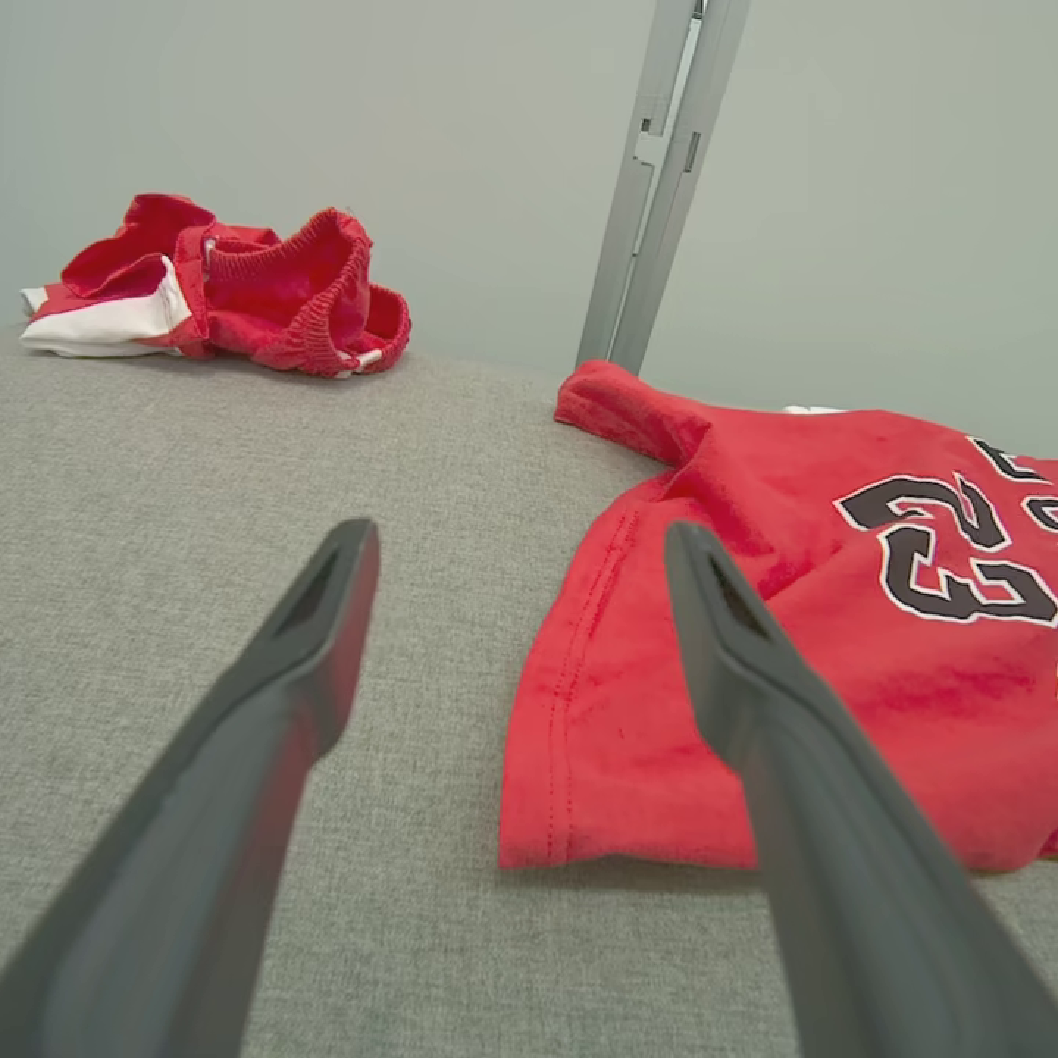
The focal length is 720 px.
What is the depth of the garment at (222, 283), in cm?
40.0
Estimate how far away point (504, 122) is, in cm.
66.3
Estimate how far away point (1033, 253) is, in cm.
71.3
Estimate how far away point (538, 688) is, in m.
0.223
